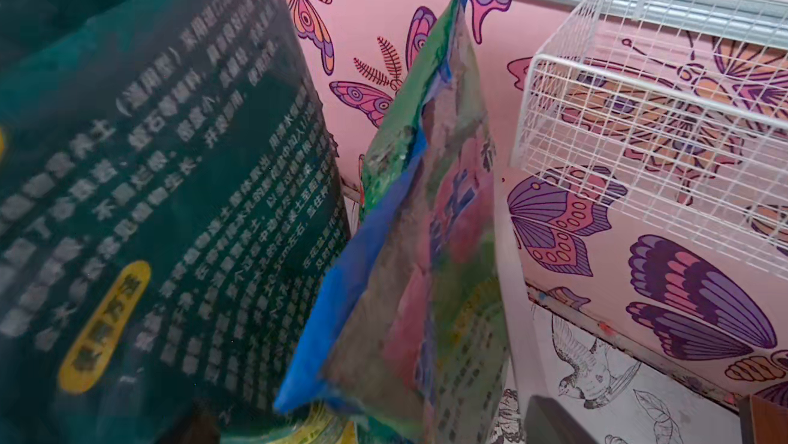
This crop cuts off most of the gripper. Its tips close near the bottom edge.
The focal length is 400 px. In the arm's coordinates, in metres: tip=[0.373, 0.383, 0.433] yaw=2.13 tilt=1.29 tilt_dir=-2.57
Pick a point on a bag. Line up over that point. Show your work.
Bag: pixel (402, 351)
Spot straight below the gripper: (377, 430)
Gap right in the picture ≈ 0.006 m
Gap up in the picture ≈ 0.017 m
Picture right, in the arm's axes = (cos(yaw), sin(yaw)) = (cos(2.13), sin(2.13)) = (-0.531, 0.848)
Picture up, in the arm's axes = (-sin(yaw), cos(yaw)) = (-0.848, -0.531)
Move = gap right · picture right + gap up · picture up = 0.006 · (-0.531, 0.848) + 0.017 · (-0.848, -0.531) = (-0.018, -0.004) m
Goal = tip + move = (0.373, 0.383) + (-0.018, -0.004) = (0.355, 0.379) m
Length of the move = √((-0.018)² + (-0.004)²) = 0.018 m
Lined up already (within 0.02 m)? 0.018 < 0.02, so yes
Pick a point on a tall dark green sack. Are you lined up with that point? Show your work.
Tall dark green sack: pixel (78, 231)
Spot straight below the gripper: (377, 430)
Gap right in the picture ≈ -0.066 m
Gap up in the picture ≈ 0.026 m
Picture right, in the arm's axes = (cos(yaw), sin(yaw)) = (cos(2.13), sin(2.13)) = (-0.531, 0.848)
Picture up, in the arm's axes = (-sin(yaw), cos(yaw)) = (-0.848, -0.531)
Move = gap right · picture right + gap up · picture up = -0.066 · (-0.531, 0.848) + 0.026 · (-0.848, -0.531) = (0.013, -0.070) m
Goal = tip + move = (0.373, 0.383) + (0.013, -0.070) = (0.386, 0.313) m
Length of the move = √(0.013² + (-0.070)²) = 0.071 m
Lined up (within 0.02 m)? 0.071 ≥ 0.02, so no
